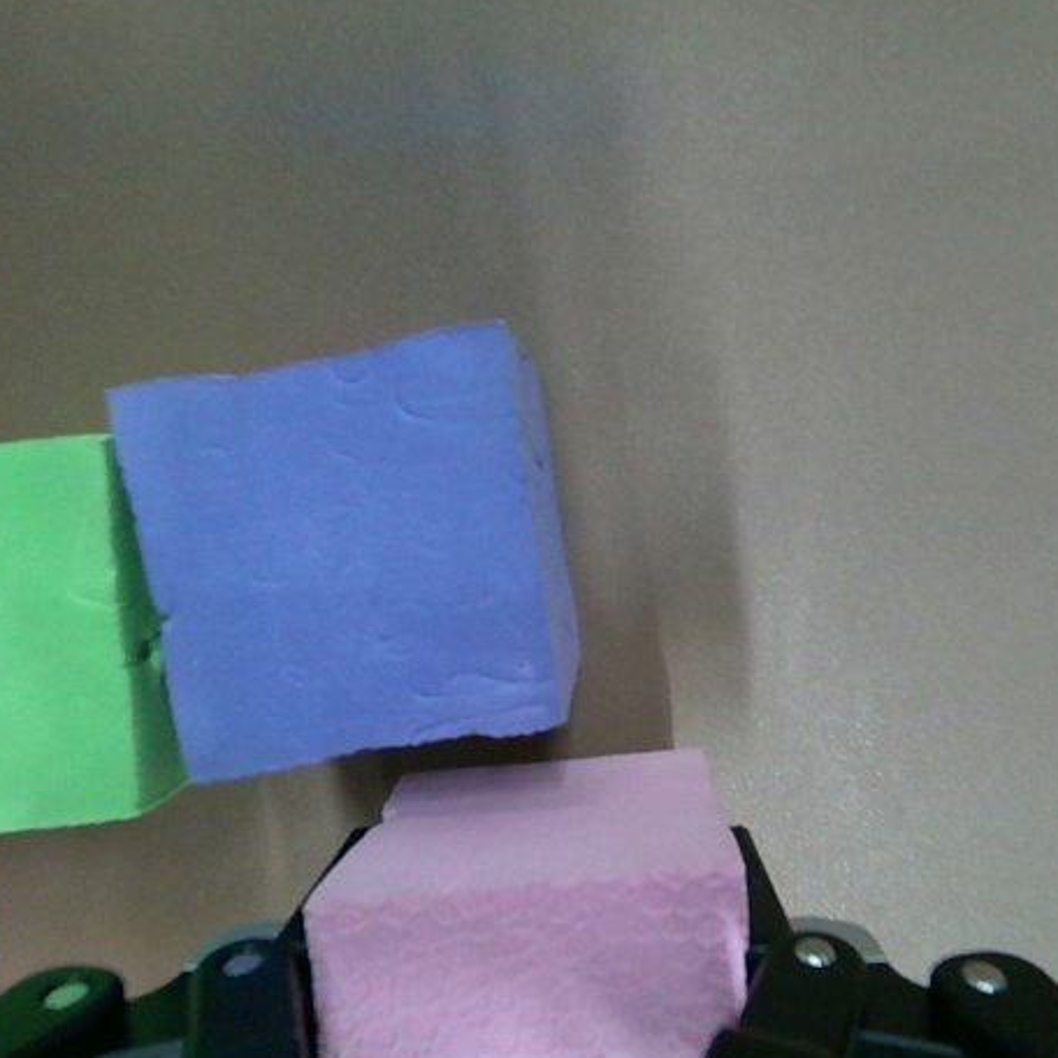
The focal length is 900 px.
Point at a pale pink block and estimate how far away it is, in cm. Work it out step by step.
Location: (537, 926)
Opposite edges: (307, 919), (745, 919)
Span in the image = 745 - 307 = 438 px
Physical span ~ 5.7 cm
Distance = focal length * physical span / span in the image = 900 * 5.7 / 438 = 11.7 cm
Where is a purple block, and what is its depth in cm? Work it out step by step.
Location: (351, 537)
Opposite edges: (318, 363), (387, 745)
Span in the image = sqrt((387 - 318)**2 + (745 - 363)**2) = 388 px
Physical span ~ 5.7 cm
Distance = focal length * physical span / span in the image = 900 * 5.7 / 388 = 13.2 cm
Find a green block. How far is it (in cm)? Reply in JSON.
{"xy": [15, 692], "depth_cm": 12.7}
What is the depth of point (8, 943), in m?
0.20
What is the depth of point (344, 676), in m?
0.13
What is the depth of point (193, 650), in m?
0.13
